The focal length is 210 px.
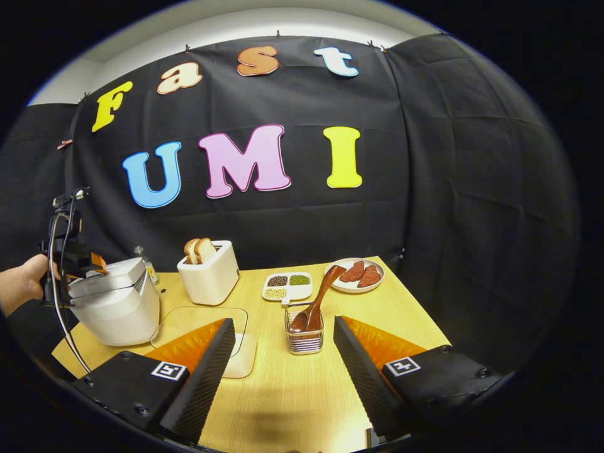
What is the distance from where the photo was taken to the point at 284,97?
2.248ft

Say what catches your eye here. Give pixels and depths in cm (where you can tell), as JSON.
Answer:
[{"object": "wooden spoon", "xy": [318, 299], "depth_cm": 38.2}, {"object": "toaster", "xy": [208, 280], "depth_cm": 50.8}, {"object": "small bottle", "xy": [146, 261]}, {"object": "clear container", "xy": [240, 326]}, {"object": "wooden table", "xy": [280, 389]}, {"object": "cooker", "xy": [119, 306], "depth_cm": 27.0}]

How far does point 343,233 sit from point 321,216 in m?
0.14

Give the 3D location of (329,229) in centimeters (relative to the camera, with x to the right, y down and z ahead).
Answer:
(12.3, 1.7, 87.3)

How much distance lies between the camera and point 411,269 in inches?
36.33

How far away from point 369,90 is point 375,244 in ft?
2.90

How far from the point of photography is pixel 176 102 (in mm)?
582

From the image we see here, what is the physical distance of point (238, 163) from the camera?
734mm

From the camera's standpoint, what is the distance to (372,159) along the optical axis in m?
0.82

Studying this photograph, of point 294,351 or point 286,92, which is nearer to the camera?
point 294,351

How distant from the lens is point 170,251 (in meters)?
0.77

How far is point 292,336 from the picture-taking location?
33.9 cm

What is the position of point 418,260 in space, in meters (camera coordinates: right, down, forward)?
(0.594, 0.185, 0.875)

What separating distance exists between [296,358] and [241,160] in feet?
2.52

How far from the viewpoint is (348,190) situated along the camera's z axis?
84.0 centimetres

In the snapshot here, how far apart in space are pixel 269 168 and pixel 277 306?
57.5 cm

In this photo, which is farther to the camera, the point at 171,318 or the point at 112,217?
the point at 112,217

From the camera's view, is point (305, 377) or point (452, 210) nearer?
point (305, 377)
